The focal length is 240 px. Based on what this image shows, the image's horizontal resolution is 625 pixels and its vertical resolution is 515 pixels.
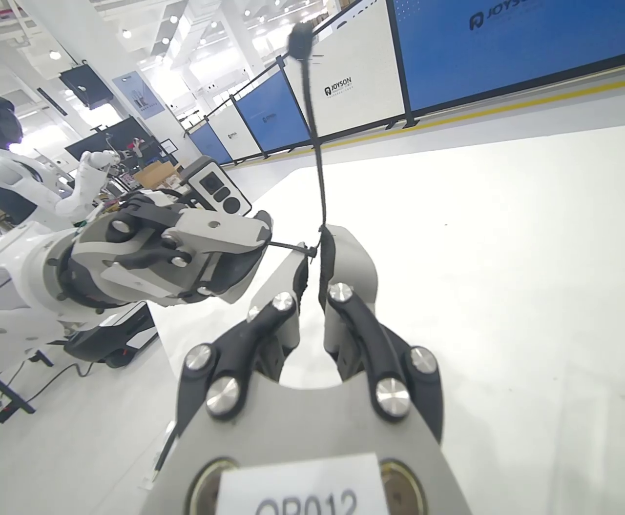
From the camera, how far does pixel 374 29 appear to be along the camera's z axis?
6.140ft

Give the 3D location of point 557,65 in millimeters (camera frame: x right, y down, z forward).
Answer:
(1570, -1178, 1440)

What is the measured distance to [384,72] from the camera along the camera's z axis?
6.719 feet

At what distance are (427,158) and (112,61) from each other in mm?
5592

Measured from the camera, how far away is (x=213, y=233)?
0.150 meters

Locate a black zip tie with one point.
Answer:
(320, 185)

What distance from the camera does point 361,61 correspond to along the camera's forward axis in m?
2.090

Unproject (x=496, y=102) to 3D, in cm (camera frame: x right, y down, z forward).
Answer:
(140.9, -111.7, 173.7)

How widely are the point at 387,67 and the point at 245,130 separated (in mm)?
2565

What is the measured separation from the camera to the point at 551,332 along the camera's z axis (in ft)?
0.551

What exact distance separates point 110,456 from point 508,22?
3387mm

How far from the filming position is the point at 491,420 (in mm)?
147

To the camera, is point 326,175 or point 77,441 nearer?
point 326,175

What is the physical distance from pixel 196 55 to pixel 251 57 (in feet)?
3.690

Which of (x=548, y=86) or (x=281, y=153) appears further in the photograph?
(x=281, y=153)

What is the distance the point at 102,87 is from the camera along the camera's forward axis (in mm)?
3636

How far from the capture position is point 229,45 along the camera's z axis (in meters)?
4.660

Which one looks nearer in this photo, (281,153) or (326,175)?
(326,175)
